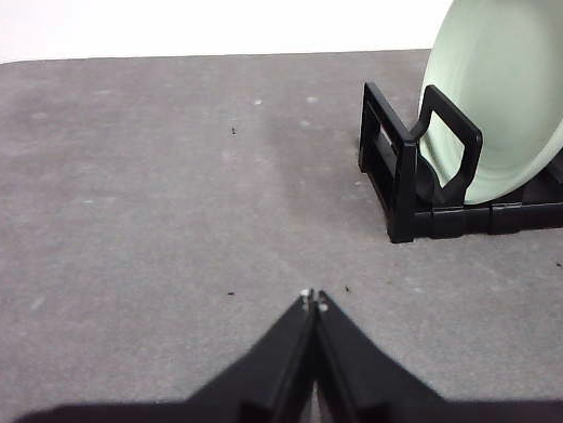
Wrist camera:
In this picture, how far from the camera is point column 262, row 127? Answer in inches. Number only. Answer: 20.7
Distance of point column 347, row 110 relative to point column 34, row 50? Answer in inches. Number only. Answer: 18.8
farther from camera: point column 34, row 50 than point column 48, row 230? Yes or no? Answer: yes
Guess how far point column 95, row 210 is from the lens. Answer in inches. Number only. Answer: 15.7
